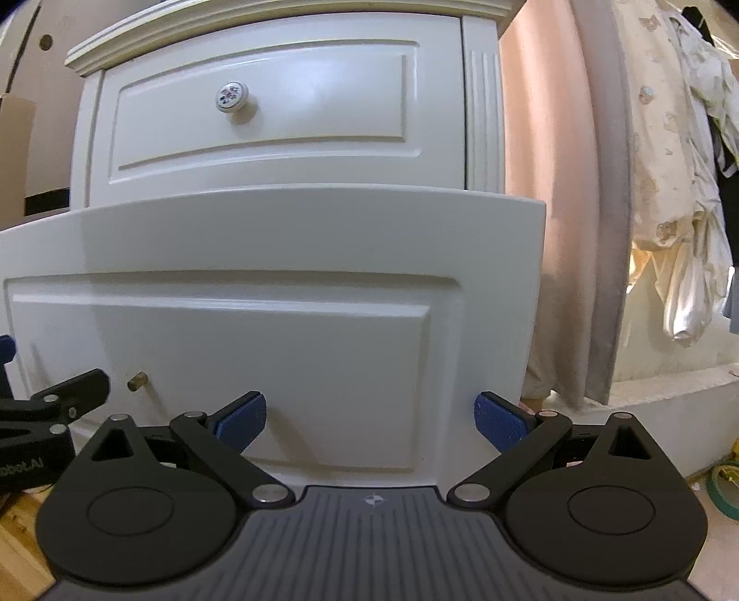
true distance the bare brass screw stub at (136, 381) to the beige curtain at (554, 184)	34.6 in.
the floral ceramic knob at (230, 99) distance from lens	8.9 in.
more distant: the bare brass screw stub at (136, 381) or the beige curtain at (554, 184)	The beige curtain.
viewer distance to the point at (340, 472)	5.8 in.
